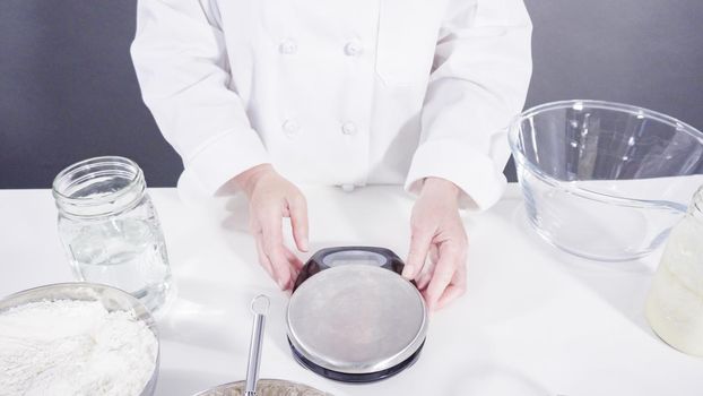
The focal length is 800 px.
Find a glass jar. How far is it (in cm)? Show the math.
Position in the image: (113, 229)
Opposite edges: (77, 163), (158, 311)
Apparent size = √((158 - 77)² + (311 - 163)²) = 169 px
Actual size ≈ 16.3 cm
Distance from the camera = focal length · actual size / apparent size = 800 · 16.3 / 169 = 77.2 cm
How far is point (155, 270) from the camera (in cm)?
78.8
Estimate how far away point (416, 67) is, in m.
0.939
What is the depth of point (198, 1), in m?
0.947
